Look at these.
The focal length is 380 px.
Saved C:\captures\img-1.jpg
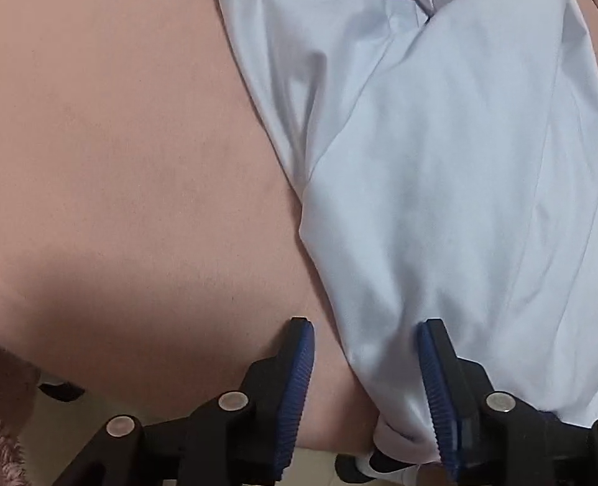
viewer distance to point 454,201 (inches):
4.8
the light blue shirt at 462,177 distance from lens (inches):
4.9
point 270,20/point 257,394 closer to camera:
point 257,394
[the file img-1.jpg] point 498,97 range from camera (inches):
5.0
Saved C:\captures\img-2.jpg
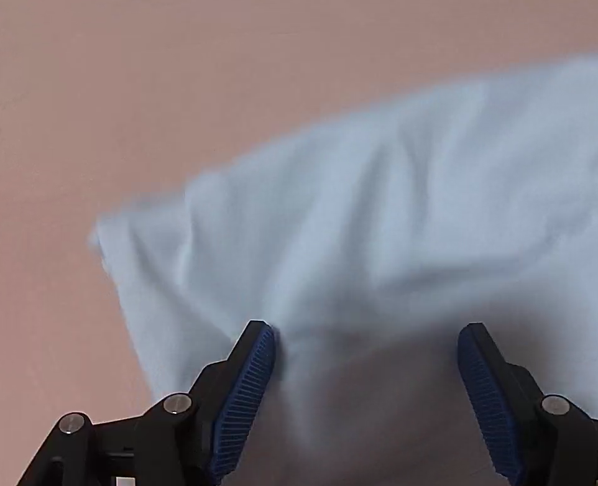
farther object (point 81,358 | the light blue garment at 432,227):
point 81,358
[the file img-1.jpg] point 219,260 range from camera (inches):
4.8
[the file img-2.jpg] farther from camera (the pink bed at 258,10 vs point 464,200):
pink bed at 258,10
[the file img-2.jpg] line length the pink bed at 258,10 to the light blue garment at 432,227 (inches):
6.5
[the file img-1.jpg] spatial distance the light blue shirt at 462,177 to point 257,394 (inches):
3.8
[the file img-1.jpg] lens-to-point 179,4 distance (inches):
4.9
